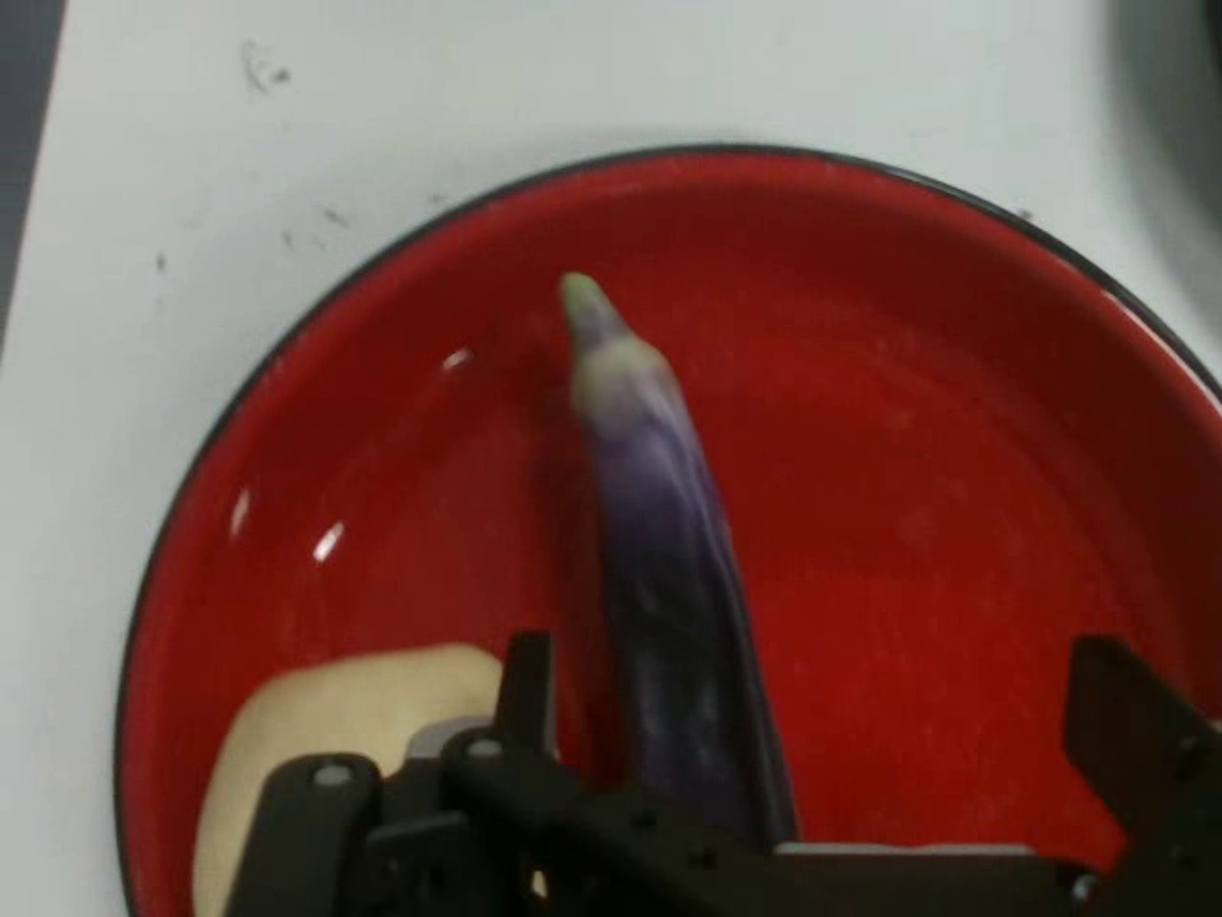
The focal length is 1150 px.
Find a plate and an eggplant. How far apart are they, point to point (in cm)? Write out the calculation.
Plate: pixel (917, 383), depth ≈ 26.7 cm
Eggplant: pixel (659, 572), depth ≈ 24.4 cm
Gap in the image plane ≈ 7.3 cm
Depth gap = 26.7 - 24.4 = 2.3 cm
Distance = √(gap in the image plane² + depth gap²) = √(7.3² + 2.3²) = 7.7 cm
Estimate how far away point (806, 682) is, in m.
0.260
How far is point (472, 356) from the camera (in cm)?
27.6
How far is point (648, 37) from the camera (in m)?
0.292
